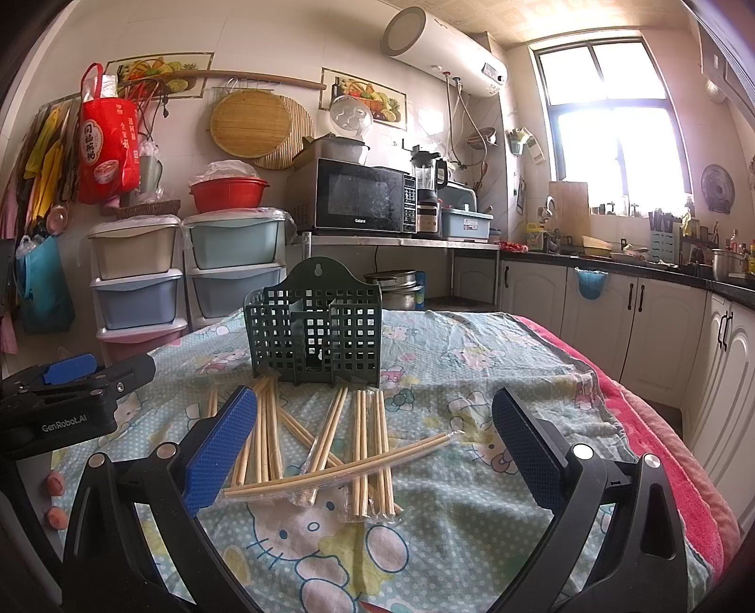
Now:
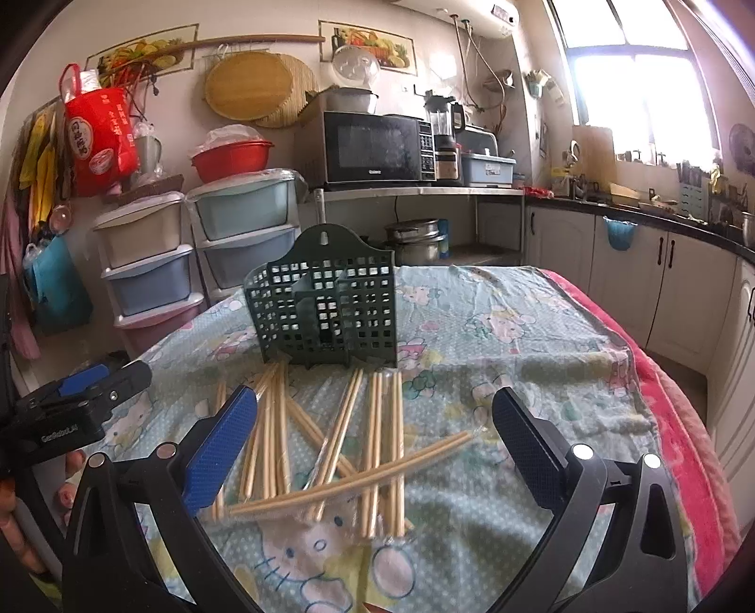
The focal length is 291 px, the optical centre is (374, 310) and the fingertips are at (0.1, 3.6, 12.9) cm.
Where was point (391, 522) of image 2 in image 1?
[382, 503]
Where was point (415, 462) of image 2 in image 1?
[400, 455]
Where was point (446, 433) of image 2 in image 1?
[427, 436]
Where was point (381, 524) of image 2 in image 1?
[372, 506]
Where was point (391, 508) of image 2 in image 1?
[381, 491]
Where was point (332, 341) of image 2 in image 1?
[318, 364]
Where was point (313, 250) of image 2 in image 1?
[307, 280]
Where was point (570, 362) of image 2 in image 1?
[537, 383]
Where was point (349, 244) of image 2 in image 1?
[341, 277]
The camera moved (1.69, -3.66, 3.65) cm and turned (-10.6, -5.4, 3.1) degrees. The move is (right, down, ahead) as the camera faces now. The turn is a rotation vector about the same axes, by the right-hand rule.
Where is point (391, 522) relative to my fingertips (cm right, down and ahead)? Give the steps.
Same point in image 1: (382, 503)
Lens distortion: too large to triangulate
Depth by eye ≈ 14.6 cm
Right of the camera ≈ 1.1 cm
Down from the camera ≈ 13.3 cm
From the fingertips = (right, down, depth) - fingertips = (1.1, 13.3, 14.6) - (0.1, 3.6, 12.9) = (1.0, 9.7, 1.7) cm
If I closed now, would that point be between the fingertips? no
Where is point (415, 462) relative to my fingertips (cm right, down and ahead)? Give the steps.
Same point in image 1: (400, 455)
Lens distortion: large, but it mostly cancels out here
Without the rotation = (400, 455) rotated by (10.6, 5.4, -3.1) degrees = (431, 392)
Shift in y = 392 - 462 = -70 px
Pixels from centre = 392 - 310 = 82 px
Depth = (focal length · move down - pixels from centre · move ahead) / shift = (291 · (-3.66) - 82 · 3.65) / (-70) = (-1065.06 - 299.3) / (-70) = -1364.36 / (-70) = 19.5 cm
Right of the camera ≈ 3.0 cm
Down from the camera ≈ 11.4 cm
From the fingertips = (right, down, depth) - fingertips = (3.0, 11.4, 19.5) - (0.1, 3.6, 12.9) = (2.9, 7.8, 6.6) cm
If I closed now, would that point be between the fingertips? no
